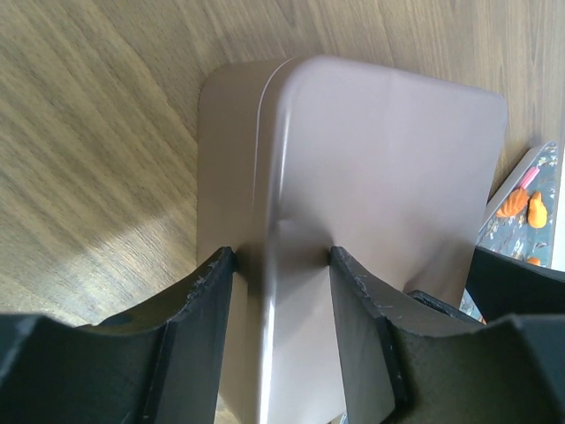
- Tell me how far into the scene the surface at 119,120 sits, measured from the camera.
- approximately 14.1 cm
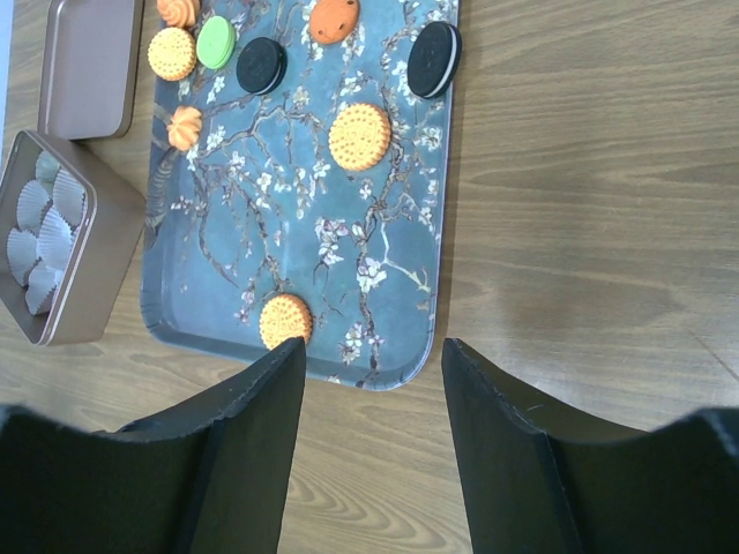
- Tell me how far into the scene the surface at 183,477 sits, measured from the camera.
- approximately 5.6 cm
